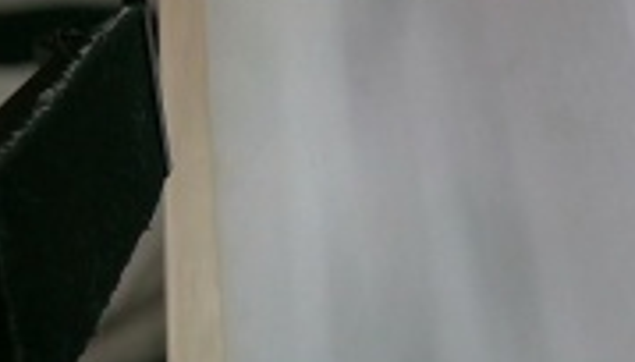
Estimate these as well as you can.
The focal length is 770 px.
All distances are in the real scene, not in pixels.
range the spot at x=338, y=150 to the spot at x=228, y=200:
1.3 inches
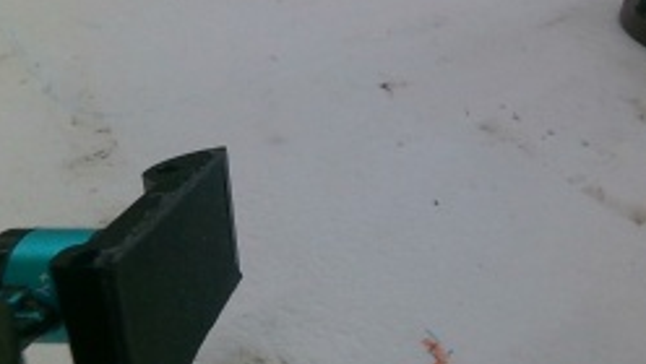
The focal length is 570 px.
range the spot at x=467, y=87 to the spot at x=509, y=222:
3.6 inches
